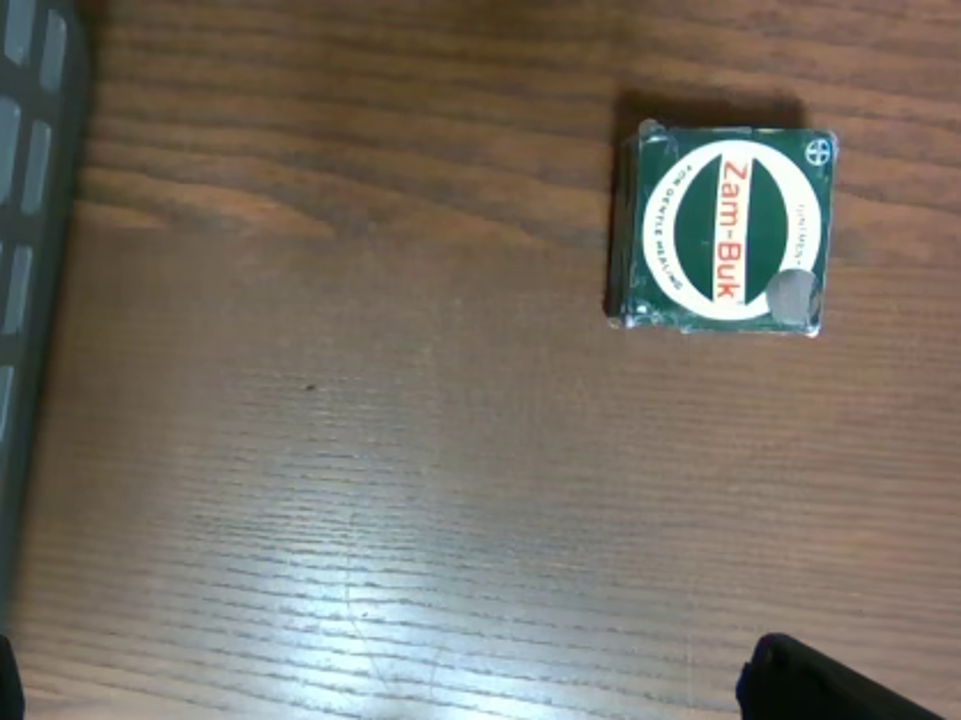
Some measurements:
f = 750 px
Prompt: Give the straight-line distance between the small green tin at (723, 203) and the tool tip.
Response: 20.2 cm

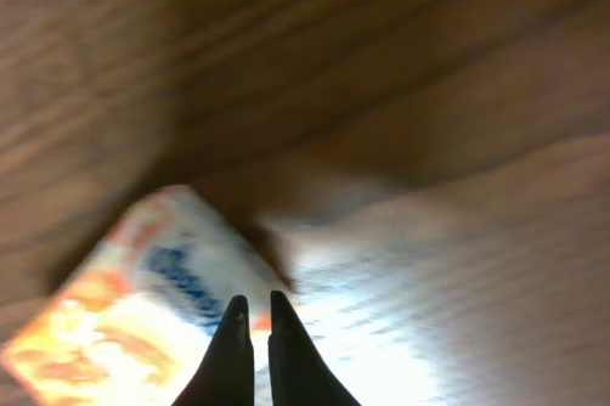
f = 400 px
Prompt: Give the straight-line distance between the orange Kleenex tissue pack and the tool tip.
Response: 4.3 cm

